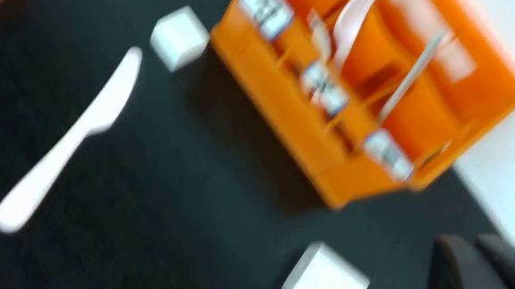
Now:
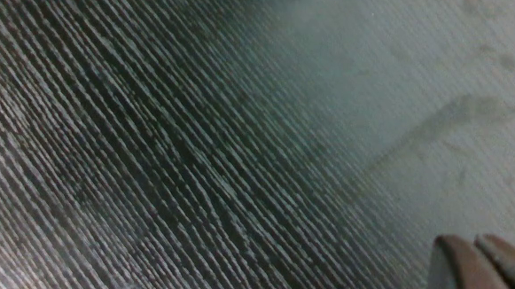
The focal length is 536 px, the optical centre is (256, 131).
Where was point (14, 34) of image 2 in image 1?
out of view
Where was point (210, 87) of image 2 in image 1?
out of view
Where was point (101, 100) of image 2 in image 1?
out of view
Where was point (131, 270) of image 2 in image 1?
out of view
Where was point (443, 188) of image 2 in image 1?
out of view
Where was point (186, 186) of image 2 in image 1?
out of view
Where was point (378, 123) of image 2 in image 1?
out of view
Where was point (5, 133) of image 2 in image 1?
out of view
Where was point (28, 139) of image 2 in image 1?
out of view
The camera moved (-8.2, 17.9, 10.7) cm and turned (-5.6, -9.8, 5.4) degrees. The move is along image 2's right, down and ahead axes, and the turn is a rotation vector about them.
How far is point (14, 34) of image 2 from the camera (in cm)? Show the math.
In image 1: out of view, so can't triangulate
Estimated depth ≈ 28.8 cm
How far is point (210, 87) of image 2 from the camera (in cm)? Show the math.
In image 1: out of view, so can't triangulate
Estimated depth ≈ 29.7 cm
